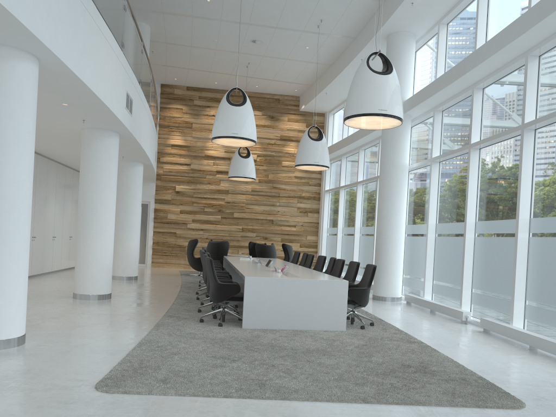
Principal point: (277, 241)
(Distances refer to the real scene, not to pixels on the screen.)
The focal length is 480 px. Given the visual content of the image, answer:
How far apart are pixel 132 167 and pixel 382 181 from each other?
6335 millimetres

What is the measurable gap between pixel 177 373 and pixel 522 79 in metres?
6.82

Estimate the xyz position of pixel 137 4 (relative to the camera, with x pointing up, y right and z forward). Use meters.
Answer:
(5.67, -3.36, 11.51)

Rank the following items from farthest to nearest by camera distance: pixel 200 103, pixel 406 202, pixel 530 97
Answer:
pixel 200 103, pixel 406 202, pixel 530 97

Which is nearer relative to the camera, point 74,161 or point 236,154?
point 74,161

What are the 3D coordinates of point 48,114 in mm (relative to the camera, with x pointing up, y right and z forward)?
(2061, -3723, 7814)

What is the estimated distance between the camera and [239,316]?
7006mm

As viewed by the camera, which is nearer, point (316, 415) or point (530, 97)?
point (316, 415)

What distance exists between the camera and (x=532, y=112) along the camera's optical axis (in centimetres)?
716

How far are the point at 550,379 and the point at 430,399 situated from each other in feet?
5.86

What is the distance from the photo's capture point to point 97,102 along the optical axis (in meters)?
6.91

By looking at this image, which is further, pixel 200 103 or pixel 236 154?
pixel 200 103

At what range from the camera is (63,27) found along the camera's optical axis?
523 centimetres

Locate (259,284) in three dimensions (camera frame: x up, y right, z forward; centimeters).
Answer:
(-59, -25, 675)

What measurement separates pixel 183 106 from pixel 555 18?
1365cm

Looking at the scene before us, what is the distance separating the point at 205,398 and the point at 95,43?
494 cm

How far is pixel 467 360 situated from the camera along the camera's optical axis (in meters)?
5.58

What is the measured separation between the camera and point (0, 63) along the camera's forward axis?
4.85m

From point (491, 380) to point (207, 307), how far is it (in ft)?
16.6

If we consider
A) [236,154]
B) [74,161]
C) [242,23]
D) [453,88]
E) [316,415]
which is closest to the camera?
[316,415]

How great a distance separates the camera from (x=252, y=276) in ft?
22.3

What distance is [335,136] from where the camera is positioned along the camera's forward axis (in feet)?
58.0

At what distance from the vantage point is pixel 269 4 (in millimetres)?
11156
